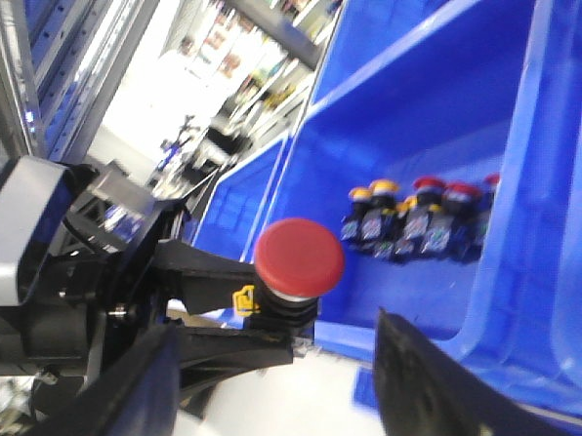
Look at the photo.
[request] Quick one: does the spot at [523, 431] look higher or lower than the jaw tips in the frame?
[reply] lower
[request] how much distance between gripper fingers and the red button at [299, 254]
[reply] roughly 0.083 m
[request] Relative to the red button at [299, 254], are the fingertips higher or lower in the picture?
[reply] lower
